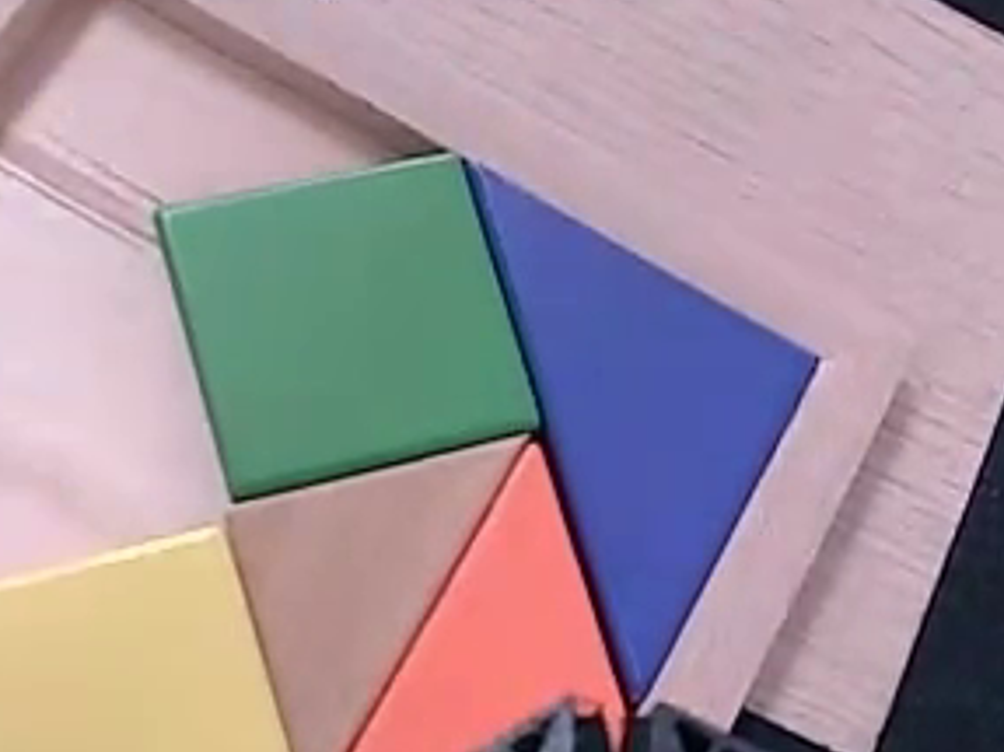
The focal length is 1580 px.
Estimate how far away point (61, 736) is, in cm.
16.4
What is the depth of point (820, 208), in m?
0.208
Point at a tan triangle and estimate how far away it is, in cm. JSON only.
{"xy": [358, 599], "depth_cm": 17.4}
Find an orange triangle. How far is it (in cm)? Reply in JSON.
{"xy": [481, 669], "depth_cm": 17.5}
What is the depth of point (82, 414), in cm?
17.8
